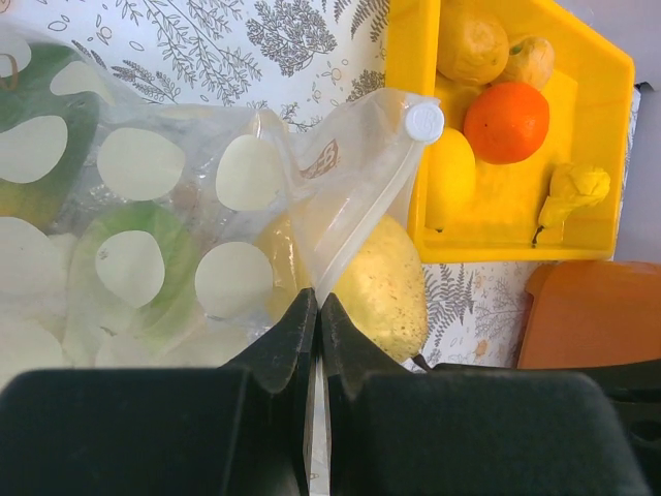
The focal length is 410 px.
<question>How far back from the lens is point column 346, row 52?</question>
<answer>32.4 centimetres</answer>
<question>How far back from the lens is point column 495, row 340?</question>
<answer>48.7 centimetres</answer>
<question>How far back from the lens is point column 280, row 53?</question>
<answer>29.1 centimetres</answer>
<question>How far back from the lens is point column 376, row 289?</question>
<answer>16.0 centimetres</answer>
